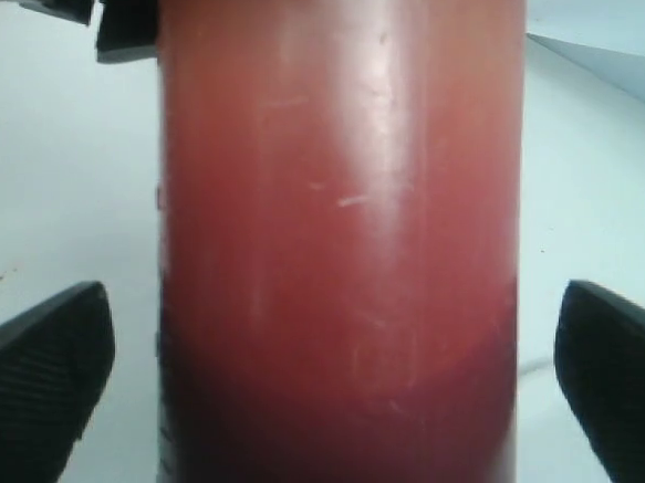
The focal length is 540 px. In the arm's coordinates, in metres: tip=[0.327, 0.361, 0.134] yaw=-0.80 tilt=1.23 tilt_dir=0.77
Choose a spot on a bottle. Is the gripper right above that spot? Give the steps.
Bottle: at (342, 207)
Spot straight below the gripper: (331, 348)
Gap right in the image ~ 0.000 m
Gap up in the image ~ -0.010 m, after correcting for the viewing angle (in raw pixels, the point is above the landing spot)
Image right, in the arm's axes = (cos(yaw), sin(yaw)) = (cos(-0.80), sin(-0.80)) = (0.697, -0.717)
Image up, in the arm's axes = (-sin(yaw), cos(yaw)) = (0.717, 0.697)
Move = gap right * image right + gap up * image up = 0.000 * (0.697, -0.717) + (-0.010) * (0.717, 0.697) = (-0.007, -0.007) m
New position = tip + move = (0.327, 0.361) + (-0.007, -0.007) = (0.320, 0.354) m
Length of the move = sqrt((-0.007)**2 + (-0.007)**2) = 0.010 m
Lined up (within 0.02 m)? 0.010 < 0.02, so yes
